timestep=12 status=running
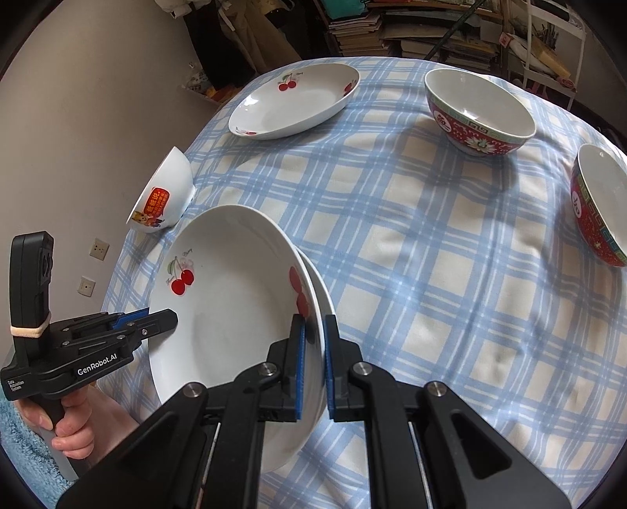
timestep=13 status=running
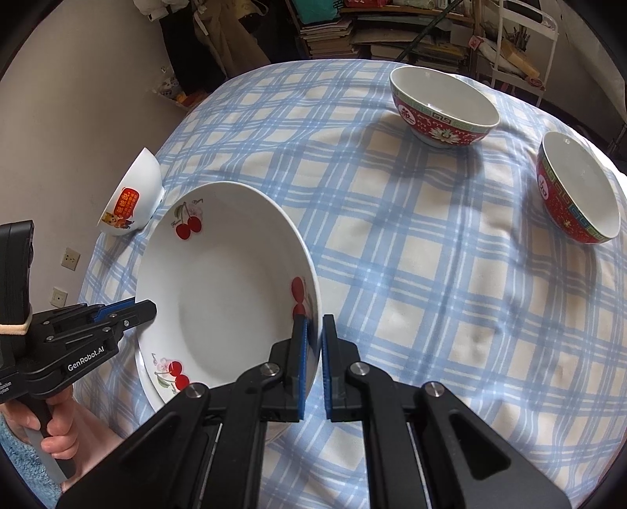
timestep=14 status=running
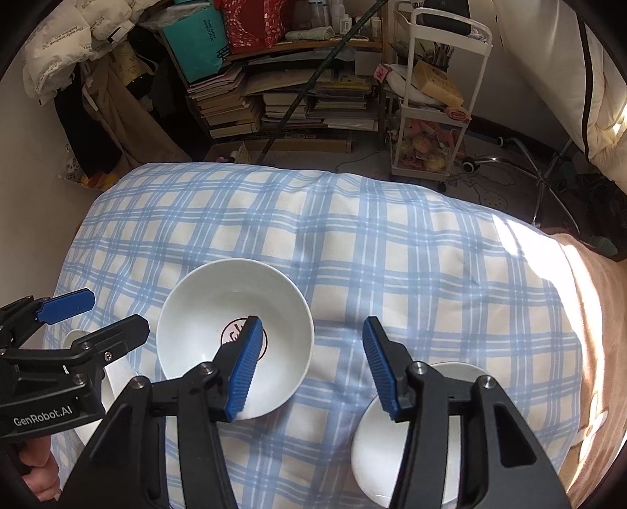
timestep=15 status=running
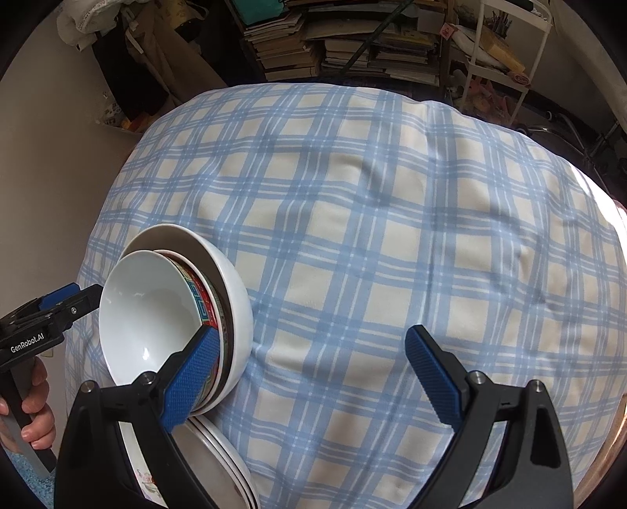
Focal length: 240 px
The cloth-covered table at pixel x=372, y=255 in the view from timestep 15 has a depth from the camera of 0.172 m.
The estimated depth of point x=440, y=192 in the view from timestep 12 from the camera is 0.170 m.
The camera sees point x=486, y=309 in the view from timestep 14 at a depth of 0.177 m.
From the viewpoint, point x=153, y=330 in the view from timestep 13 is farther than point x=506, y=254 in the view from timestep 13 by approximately 0.034 m.
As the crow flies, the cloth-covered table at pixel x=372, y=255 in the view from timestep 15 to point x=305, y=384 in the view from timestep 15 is 0.105 m.
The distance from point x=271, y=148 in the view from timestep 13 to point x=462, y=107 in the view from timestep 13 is 0.217 m.
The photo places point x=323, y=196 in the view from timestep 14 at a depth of 0.249 m.
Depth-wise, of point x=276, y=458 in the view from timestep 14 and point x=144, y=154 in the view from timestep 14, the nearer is point x=276, y=458 in the view from timestep 14.
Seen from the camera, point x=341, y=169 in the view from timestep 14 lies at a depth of 0.807 m.
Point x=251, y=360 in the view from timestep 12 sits 0.144 m from the camera.
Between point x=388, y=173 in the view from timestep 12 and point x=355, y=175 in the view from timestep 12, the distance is 0.031 m.
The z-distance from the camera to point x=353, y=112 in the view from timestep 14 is 0.734 m.
